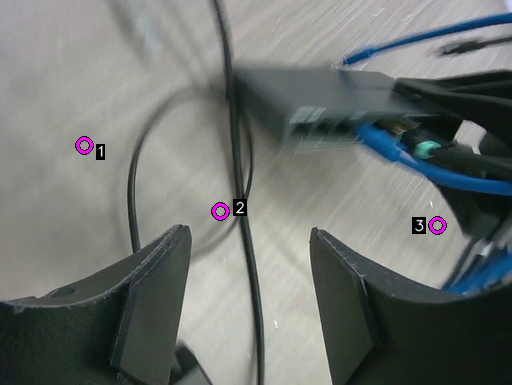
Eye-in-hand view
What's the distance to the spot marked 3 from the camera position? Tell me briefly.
The scene depth at the spot marked 3 is 39.5 cm.
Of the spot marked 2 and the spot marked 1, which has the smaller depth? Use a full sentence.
Between the spot marked 2 and the spot marked 1, the lens is nearest to the spot marked 1.
